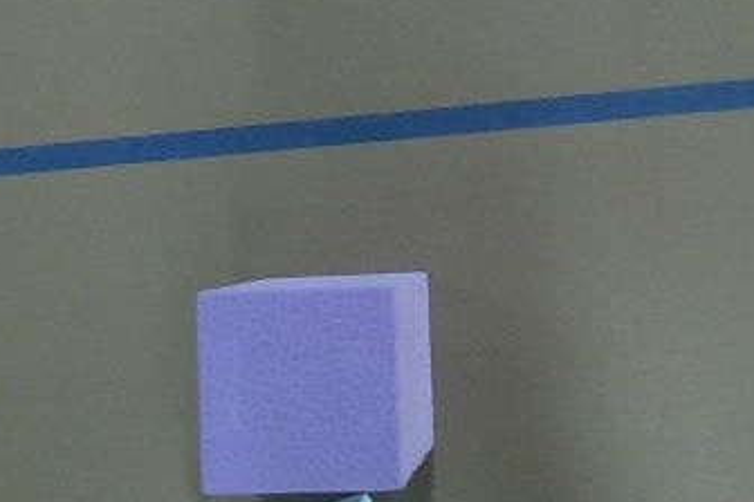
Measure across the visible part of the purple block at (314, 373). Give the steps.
Physical size ~ 6.2 cm
Opposite edges: (311, 279), (319, 491)
Apparent size = sqrt((319 - 311)**2 + (491 - 279)**2) = 212 px
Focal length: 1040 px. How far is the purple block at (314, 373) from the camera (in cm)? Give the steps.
Distance = focal length * physical size / apparent size = 1040 * 6.2 / 212 = 30.4 cm
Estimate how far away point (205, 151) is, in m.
0.369
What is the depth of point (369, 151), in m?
0.363
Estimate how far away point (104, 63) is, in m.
0.372
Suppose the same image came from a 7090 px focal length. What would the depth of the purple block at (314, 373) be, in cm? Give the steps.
Distance = focal length * physical size / apparent size = 7090 * 6.2 / 212 = 207.3 cm
